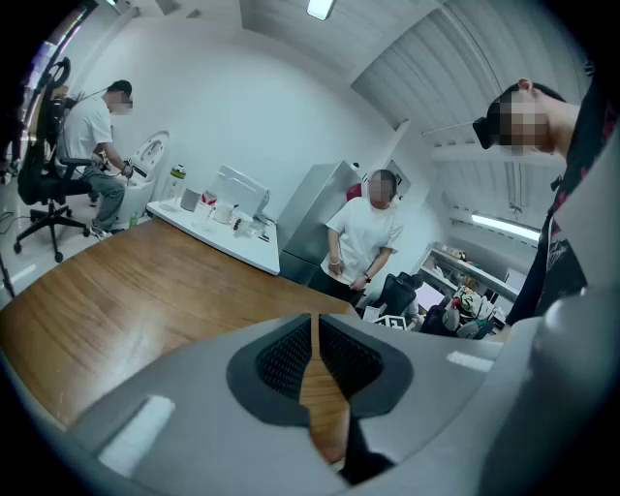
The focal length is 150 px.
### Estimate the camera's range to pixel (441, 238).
2614 mm.

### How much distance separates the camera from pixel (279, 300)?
485 mm.

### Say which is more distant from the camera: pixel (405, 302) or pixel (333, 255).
Pixel (405, 302).

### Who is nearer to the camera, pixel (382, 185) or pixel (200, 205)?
Pixel (200, 205).

